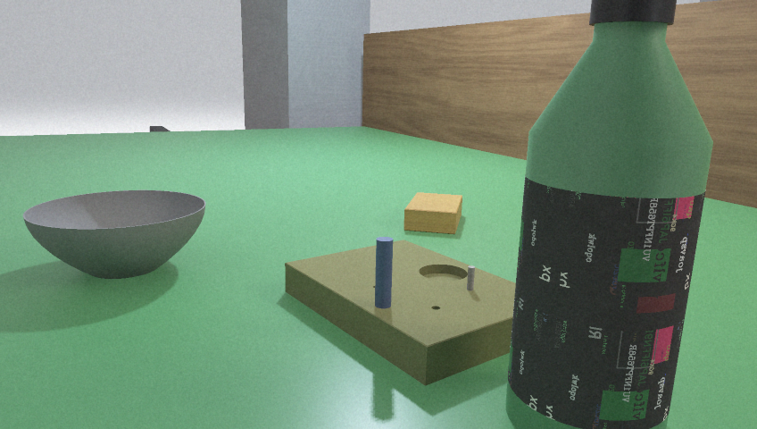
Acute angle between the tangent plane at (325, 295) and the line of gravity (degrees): 0 deg
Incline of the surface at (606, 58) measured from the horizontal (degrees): 60 deg
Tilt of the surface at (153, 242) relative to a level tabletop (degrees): 62 deg
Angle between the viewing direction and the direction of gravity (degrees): 76 deg
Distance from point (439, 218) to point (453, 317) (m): 0.24 m
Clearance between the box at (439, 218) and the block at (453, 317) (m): 0.10 m
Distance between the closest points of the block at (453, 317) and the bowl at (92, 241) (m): 0.08 m
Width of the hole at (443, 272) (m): 0.03 m
